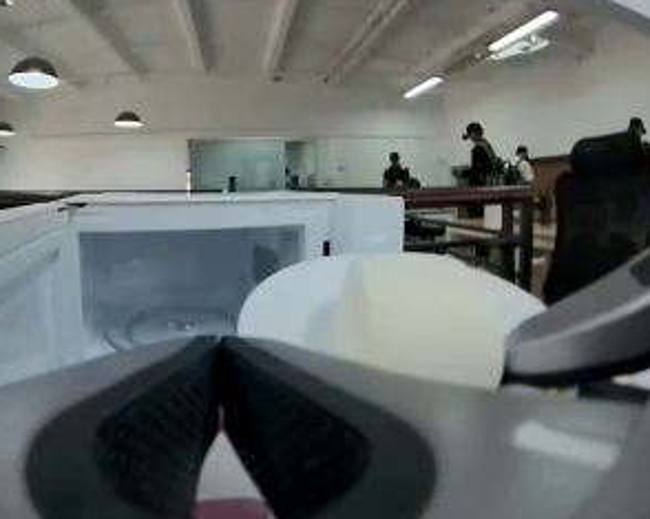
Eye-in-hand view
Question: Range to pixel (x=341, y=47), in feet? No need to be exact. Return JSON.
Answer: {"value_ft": 14}

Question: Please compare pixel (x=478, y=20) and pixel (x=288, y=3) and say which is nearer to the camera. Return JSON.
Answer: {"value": "pixel (x=288, y=3)"}

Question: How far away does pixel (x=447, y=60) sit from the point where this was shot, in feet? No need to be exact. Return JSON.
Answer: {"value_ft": 15}

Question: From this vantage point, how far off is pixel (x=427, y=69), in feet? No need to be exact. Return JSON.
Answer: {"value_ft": 15}

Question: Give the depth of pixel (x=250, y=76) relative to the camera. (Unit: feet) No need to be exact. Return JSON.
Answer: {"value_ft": 13}

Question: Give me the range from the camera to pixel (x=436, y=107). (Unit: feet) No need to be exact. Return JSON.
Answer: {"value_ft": 16}

